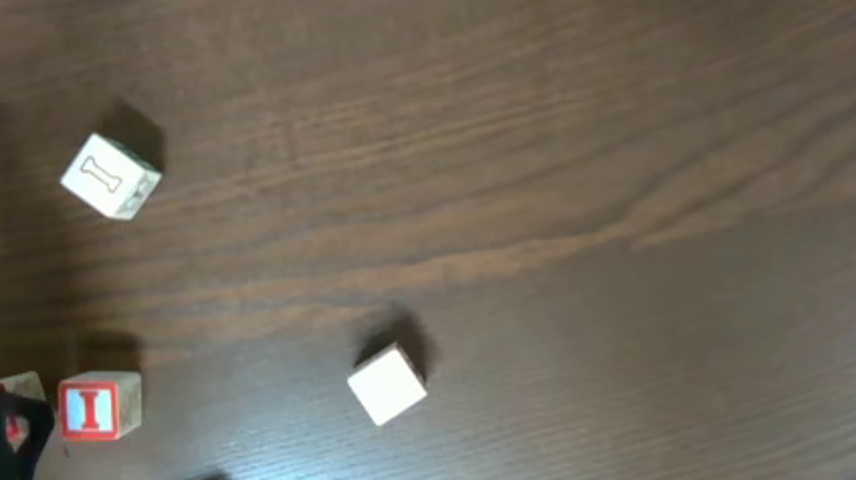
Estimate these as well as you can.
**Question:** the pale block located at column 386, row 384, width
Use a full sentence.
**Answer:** The breadth of the pale block located at column 386, row 384 is about 3 cm.

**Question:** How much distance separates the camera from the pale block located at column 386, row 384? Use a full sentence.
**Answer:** The pale block located at column 386, row 384 appears at a camera distance of 34 cm.

